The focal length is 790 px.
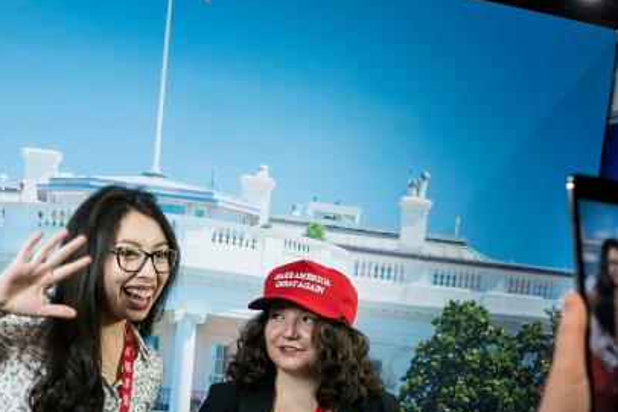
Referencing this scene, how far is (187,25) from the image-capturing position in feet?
10.1

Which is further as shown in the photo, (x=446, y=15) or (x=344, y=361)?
(x=446, y=15)

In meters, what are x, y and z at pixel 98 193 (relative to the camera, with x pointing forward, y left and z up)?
(2.18, 0.59, 0.03)

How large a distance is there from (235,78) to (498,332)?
160cm

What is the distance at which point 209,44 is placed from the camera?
3116 mm

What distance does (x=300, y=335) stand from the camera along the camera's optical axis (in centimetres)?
248

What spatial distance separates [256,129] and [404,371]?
3.99 feet

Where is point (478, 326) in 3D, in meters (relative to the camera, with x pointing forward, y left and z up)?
(3.50, -0.74, -0.53)

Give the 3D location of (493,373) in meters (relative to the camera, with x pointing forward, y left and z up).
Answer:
(3.53, -0.81, -0.74)

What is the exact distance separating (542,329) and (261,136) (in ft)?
5.08

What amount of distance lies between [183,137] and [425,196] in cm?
108

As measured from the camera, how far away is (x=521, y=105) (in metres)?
3.59

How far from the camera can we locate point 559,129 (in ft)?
11.9

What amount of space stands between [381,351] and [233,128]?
45.0 inches

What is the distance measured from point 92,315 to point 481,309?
1.99 m

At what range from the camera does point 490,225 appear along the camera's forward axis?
354 centimetres

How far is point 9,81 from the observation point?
113 inches

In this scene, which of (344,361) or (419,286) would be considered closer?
(344,361)

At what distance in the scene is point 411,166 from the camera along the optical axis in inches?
135

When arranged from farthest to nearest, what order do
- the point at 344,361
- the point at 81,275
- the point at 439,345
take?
the point at 439,345 → the point at 344,361 → the point at 81,275

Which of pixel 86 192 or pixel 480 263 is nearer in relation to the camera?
pixel 86 192

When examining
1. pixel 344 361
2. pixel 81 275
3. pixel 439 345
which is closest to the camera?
pixel 81 275

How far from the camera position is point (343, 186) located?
131 inches
